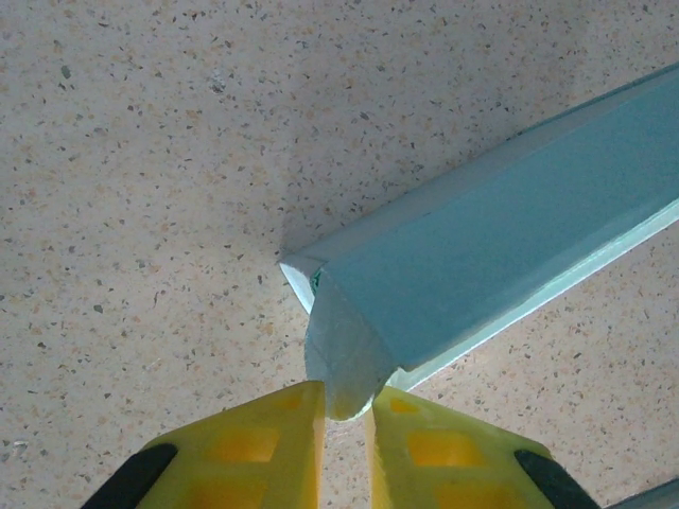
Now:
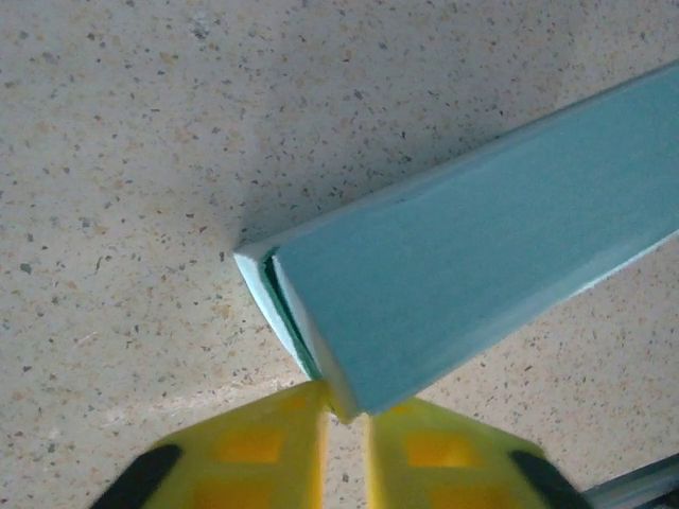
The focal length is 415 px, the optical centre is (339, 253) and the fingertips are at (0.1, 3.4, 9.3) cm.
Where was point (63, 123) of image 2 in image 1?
[115, 183]
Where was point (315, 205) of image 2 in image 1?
[338, 221]
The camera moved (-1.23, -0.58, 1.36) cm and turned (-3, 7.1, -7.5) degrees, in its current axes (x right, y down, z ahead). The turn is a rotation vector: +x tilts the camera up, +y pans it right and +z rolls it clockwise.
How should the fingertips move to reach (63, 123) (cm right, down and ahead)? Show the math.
Same point in image 1: (115, 183)
Lens distortion: small
Corrected for the turn = (115, 183) rotated by (3, -7.1, 7.5) degrees = (54, 119)
Disparity in x = 54 − 63 = -9 px, too small to triangulate
Depth by eye ≈ 15.6 cm
Right of the camera ≈ -10.6 cm
Down from the camera ≈ -5.0 cm
From the fingertips = (right, down, depth) − fingertips = (-10.6, -5.0, 15.6) − (0.1, 3.4, 9.3) = (-10.7, -8.4, 6.3) cm
Between the fingers? no
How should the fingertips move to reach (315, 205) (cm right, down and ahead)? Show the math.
Same point in image 1: (338, 221)
Lens distortion: small
Corrected for the turn = (338, 221) rotated by (3, -7.1, 7.5) degrees = (292, 196)
Disparity in x = 292 − 315 = -23 px
Pixels from centre = 292 − 339 = -47 px
Depth = (focal length × move right − pixels from centre × move ahead) ÷ disparity = (415 × (-1.23) − (-47) × 1.36) ÷ (-23) = (-510.45 − (-63.92)) ÷ (-23) = -446.53 ÷ (-23) = 19.4 cm
Right of the camera = (x − centre x) × depth ÷ focal length = (315 − 339) × 19.4 ÷ 415 = -1.1 cm
Down from the camera = (y − centre y) × depth ÷ focal length = (205 − 253) × 19.4 ÷ 415 = -2.2 cm
From the fingertips = (right, down, depth) − fingertips = (-1.1, -2.2, 19.4) − (0.1, 3.4, 9.3) = (-1.2, -5.6, 10.1) cm
Between the fingers? no
